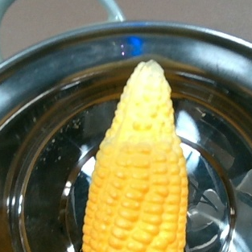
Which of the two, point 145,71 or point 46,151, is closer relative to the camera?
point 145,71

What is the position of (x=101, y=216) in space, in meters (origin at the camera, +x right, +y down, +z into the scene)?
(-0.009, 0.035, 0.120)

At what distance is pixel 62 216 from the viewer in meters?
0.237

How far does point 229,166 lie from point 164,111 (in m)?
0.122

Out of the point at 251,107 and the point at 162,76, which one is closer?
the point at 162,76

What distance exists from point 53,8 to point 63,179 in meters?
0.145

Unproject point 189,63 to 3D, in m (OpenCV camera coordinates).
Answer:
(0.030, -0.029, 0.145)

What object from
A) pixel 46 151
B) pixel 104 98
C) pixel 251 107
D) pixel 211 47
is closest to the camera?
pixel 211 47

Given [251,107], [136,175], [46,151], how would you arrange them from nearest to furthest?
[136,175] < [251,107] < [46,151]

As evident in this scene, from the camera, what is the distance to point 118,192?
0.385 ft

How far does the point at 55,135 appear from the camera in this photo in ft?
0.682

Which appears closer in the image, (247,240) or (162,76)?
(162,76)

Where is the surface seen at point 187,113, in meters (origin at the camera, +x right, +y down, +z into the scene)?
(0.042, -0.009, 0.211)

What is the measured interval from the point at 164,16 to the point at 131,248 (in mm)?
205

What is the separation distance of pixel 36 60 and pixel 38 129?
0.053 meters

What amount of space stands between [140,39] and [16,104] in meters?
0.067

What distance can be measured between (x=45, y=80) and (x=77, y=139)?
79 millimetres

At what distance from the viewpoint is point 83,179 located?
9.48 inches

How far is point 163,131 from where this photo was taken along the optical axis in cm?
12.2

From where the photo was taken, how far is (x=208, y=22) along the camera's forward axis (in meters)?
0.261

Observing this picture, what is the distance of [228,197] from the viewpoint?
0.231m

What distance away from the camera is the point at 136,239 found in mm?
116

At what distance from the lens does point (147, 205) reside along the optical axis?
0.381 feet
